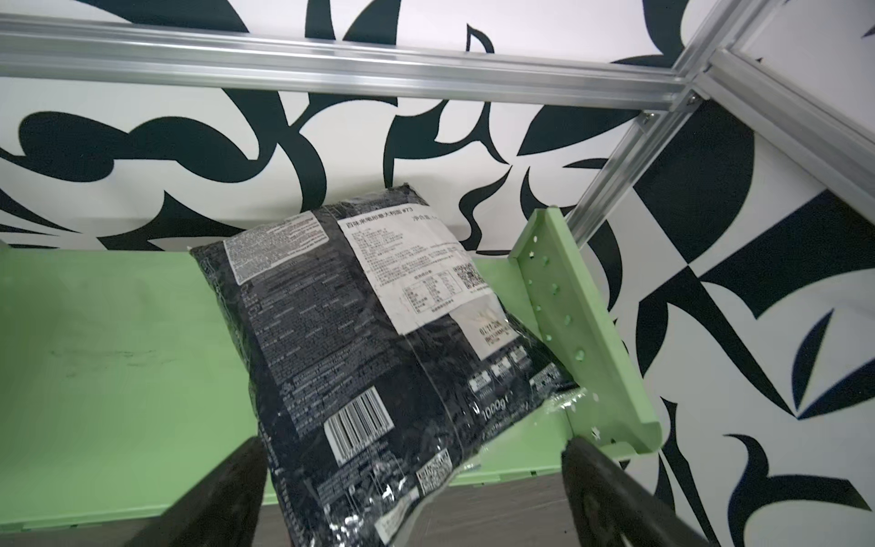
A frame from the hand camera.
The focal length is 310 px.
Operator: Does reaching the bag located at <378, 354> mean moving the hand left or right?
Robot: left
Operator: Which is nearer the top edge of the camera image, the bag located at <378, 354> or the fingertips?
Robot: the bag located at <378, 354>
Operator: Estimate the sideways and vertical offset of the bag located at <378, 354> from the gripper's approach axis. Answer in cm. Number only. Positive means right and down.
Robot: -2.5, 5.1
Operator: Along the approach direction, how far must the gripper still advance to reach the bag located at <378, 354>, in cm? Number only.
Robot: 10.3
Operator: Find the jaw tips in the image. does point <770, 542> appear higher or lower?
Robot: lower
